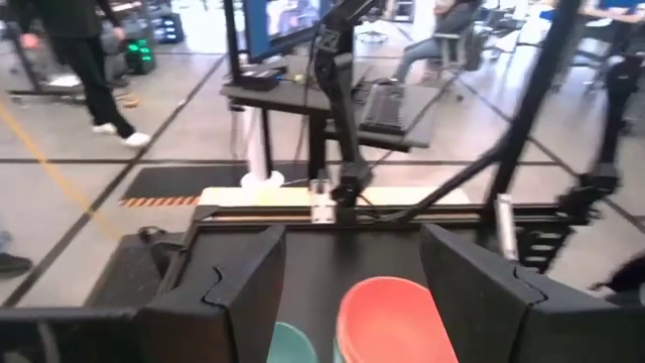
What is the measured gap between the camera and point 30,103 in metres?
3.71

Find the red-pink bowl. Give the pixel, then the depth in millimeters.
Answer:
(388, 322), 438 millimeters

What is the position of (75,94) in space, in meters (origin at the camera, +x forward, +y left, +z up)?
(3.839, 2.978, 1.078)

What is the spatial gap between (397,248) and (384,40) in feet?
17.01

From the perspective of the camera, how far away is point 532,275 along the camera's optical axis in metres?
0.07

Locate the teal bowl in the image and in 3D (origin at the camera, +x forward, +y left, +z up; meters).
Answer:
(297, 346), at (0.506, 0.043, -0.252)

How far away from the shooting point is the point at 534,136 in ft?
10.88

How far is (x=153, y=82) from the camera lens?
445.5 cm

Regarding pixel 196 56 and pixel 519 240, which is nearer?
pixel 519 240

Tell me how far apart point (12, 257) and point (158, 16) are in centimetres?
500.6

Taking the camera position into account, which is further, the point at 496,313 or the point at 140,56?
the point at 140,56

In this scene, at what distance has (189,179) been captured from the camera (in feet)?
8.27

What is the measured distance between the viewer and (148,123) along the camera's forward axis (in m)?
3.35

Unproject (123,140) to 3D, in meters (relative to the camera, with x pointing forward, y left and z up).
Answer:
(2.906, 1.812, 0.397)

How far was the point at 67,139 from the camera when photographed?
3.04 meters

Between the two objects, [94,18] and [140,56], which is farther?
[140,56]

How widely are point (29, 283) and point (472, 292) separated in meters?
2.30

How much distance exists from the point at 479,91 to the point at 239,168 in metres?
3.55

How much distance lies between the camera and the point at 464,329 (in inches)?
3.15
